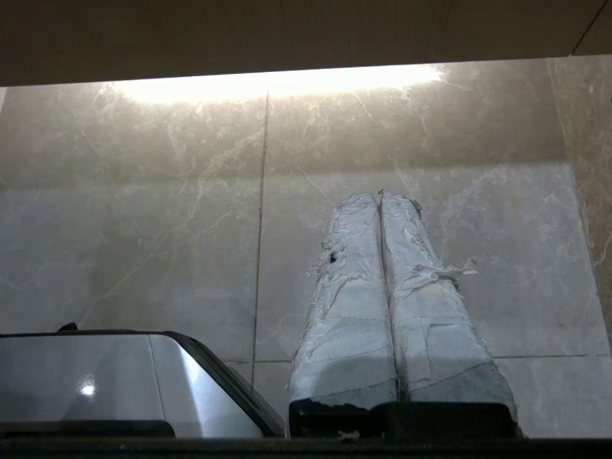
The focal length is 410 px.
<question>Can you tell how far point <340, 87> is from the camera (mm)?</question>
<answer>746</answer>
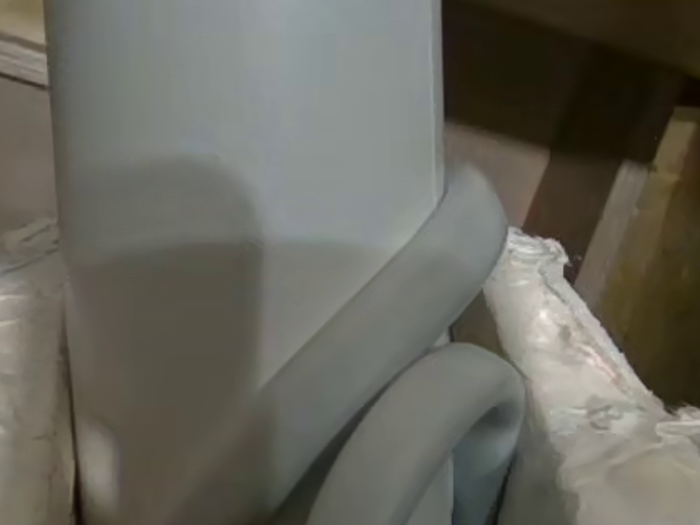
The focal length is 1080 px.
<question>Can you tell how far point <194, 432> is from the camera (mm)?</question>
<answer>99</answer>
